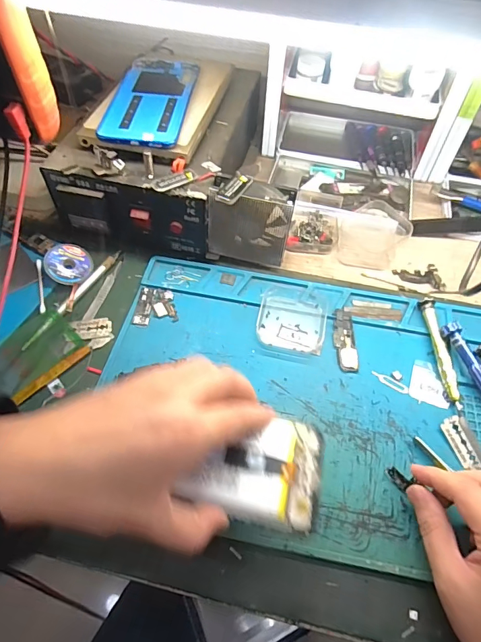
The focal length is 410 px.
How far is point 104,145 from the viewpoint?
383mm

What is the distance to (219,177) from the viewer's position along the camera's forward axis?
39.4 cm

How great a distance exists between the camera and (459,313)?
0.41 metres

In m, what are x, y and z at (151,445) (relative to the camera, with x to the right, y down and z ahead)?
(-0.045, 0.063, 0.210)

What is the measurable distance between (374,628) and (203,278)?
0.32m

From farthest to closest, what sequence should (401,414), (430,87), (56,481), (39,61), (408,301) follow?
(430,87) > (408,301) > (401,414) > (39,61) > (56,481)

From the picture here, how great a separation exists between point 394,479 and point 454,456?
0.184 feet

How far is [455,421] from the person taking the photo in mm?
343

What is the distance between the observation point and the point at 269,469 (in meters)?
0.27

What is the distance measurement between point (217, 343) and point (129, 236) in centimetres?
15.1

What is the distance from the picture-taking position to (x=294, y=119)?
605 millimetres

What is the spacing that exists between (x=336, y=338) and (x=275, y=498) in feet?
0.57

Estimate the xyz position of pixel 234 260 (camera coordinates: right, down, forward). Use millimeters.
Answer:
(-6, -66, 448)

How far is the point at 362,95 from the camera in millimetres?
485

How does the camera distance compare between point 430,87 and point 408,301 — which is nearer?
point 408,301

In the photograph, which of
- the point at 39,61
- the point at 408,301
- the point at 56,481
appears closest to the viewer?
the point at 56,481

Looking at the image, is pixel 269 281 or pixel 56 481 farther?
pixel 269 281

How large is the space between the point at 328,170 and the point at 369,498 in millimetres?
404

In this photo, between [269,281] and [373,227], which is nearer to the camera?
[269,281]

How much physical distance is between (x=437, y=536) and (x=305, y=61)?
488mm

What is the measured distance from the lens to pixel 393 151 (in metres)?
0.54

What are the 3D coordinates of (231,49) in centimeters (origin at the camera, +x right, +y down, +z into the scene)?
(-1.3, -38.5, 58.4)

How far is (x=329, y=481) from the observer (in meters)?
0.32
